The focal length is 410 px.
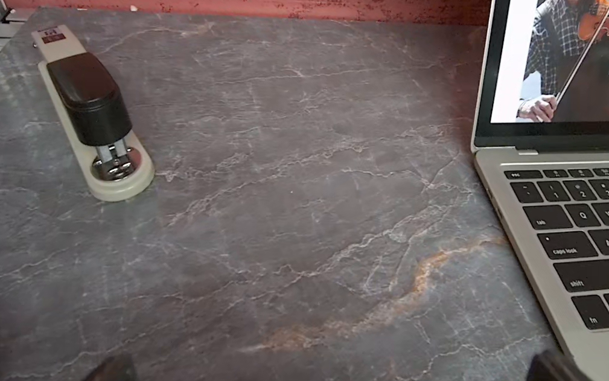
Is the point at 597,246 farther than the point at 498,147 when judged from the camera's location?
No

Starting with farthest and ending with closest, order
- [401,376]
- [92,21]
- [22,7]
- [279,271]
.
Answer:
1. [22,7]
2. [92,21]
3. [279,271]
4. [401,376]

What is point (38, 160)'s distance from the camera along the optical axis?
268 mm

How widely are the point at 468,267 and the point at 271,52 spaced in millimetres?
236

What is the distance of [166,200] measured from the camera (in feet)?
0.829

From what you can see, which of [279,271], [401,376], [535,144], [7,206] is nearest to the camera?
[401,376]

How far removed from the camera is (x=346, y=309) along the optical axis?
0.699ft

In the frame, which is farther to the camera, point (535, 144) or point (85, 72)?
point (535, 144)

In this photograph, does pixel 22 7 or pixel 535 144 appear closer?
pixel 535 144

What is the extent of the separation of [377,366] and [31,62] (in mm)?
335

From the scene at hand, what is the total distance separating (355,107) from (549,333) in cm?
18.7

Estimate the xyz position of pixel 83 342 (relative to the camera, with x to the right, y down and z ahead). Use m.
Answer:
(-0.100, 0.063, 0.202)

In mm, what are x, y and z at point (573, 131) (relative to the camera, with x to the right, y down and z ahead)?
(195, -40, 279)

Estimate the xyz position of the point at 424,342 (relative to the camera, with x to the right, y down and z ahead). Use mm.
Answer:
(59, 68, 203)

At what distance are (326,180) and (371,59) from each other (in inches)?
5.77

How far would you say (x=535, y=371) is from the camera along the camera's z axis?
9.4cm

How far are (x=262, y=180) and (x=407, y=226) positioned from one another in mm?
95

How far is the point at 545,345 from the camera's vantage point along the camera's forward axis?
20.4 centimetres

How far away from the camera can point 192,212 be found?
0.247 m

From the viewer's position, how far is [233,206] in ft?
0.825

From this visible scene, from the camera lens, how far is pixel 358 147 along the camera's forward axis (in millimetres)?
287

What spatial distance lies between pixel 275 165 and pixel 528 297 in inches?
6.51

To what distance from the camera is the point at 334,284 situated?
222mm
